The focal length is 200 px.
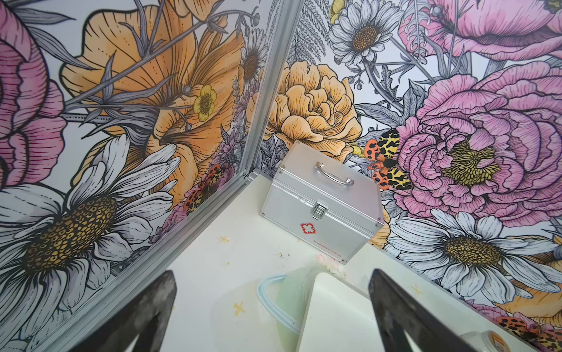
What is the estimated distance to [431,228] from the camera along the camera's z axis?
1.696 feet

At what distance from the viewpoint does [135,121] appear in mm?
257

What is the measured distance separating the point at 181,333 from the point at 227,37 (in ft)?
1.500

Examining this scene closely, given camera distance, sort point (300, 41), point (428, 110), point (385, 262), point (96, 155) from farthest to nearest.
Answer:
point (385, 262)
point (300, 41)
point (428, 110)
point (96, 155)

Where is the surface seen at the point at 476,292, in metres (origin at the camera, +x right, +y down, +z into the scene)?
(0.544, 0.309, 0.531)

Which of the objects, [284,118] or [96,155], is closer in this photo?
[96,155]

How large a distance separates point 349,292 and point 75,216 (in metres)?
0.482

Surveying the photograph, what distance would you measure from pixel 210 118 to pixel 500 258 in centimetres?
73.6

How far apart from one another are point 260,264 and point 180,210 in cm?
22.4

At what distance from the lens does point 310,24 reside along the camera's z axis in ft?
1.487

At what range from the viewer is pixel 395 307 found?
0.077 m

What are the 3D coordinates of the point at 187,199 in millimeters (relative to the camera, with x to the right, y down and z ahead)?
(-212, 65, 475)

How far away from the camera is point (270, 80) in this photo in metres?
0.513

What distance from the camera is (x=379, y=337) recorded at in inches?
15.79

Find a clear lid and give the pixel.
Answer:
(273,292)

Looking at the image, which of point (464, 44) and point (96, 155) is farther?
point (464, 44)

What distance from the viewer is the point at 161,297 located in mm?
83

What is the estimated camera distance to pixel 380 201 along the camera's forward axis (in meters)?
0.467
